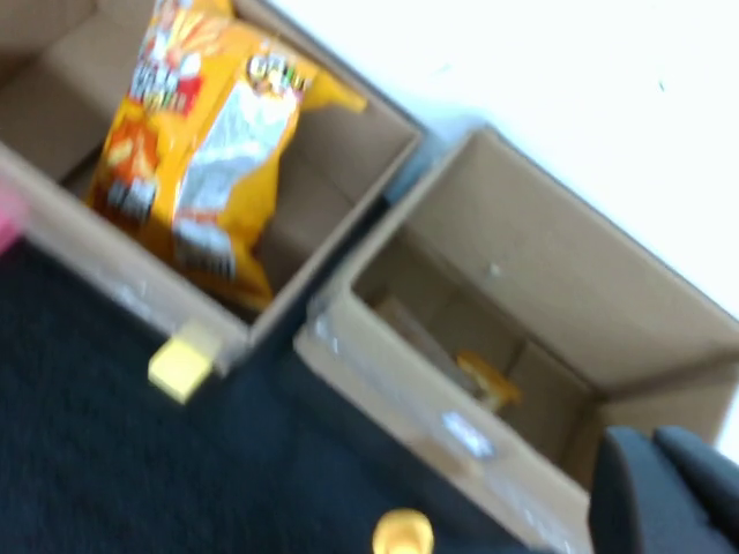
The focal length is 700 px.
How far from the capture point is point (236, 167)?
1.704 feet

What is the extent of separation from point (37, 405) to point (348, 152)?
12.64 inches

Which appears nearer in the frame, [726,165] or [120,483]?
[726,165]

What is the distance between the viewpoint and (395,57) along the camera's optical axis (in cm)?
54.2

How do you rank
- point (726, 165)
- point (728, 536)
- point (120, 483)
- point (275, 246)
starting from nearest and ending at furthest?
1. point (728, 536)
2. point (726, 165)
3. point (120, 483)
4. point (275, 246)

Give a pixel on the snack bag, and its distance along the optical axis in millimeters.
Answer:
[196,162], 508 millimeters

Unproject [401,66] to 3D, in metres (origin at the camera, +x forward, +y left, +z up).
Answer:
(0.547, -0.026, 0.176)

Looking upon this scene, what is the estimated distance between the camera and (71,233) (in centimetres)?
50.3

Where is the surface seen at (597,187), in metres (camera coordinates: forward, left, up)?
(0.535, -0.175, 0.080)

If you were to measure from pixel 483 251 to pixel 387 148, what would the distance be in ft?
0.423

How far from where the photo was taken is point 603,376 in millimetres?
675

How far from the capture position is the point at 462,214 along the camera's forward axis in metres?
0.599

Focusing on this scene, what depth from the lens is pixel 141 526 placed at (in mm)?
529

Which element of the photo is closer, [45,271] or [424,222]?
[45,271]

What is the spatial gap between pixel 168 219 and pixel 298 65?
0.492 feet

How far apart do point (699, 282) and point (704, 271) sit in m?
0.011

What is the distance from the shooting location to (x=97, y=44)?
620 mm

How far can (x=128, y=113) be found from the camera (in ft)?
1.682
